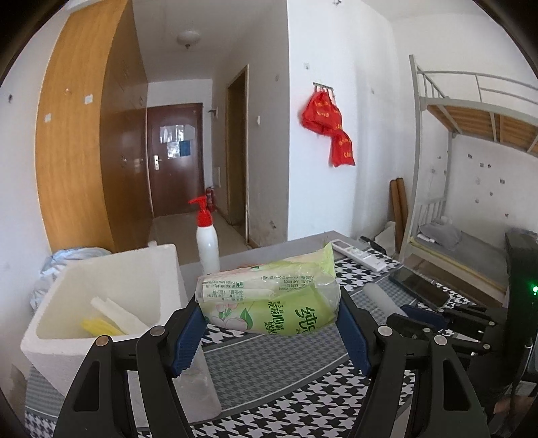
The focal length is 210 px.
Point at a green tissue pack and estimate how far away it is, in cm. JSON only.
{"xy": [269, 296], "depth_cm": 9.7}
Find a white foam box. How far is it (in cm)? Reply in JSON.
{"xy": [102, 293], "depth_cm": 21.0}
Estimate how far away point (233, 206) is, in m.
2.907
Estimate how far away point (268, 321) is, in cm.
9.6
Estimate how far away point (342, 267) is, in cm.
50.5
